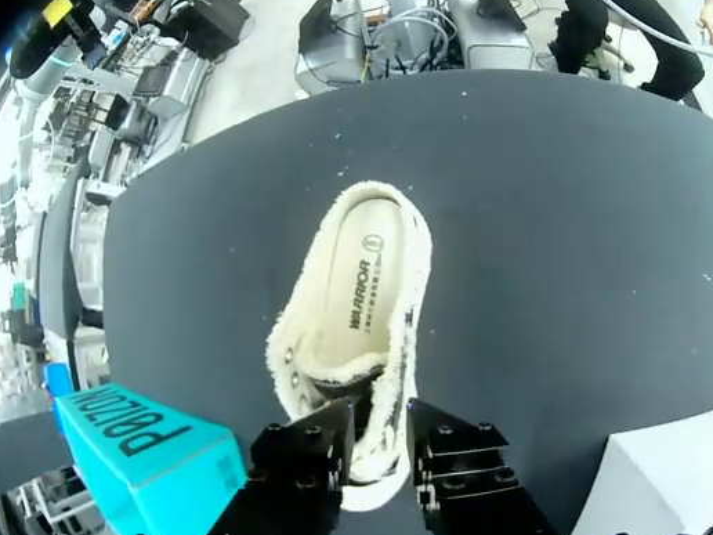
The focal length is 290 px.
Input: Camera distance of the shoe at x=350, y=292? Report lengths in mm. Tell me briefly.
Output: The shoe at x=350, y=292 lies at roughly 190 mm from the camera.
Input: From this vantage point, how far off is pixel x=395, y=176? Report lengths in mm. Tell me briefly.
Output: Looking through the camera, pixel x=395, y=176 is about 237 mm away.
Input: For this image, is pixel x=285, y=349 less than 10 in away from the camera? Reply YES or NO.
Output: YES
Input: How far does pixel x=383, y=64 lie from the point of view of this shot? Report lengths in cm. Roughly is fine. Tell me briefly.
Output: From where the picture was taken, pixel x=383, y=64 is about 82 cm away.
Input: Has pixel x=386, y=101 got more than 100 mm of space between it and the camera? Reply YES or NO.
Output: YES
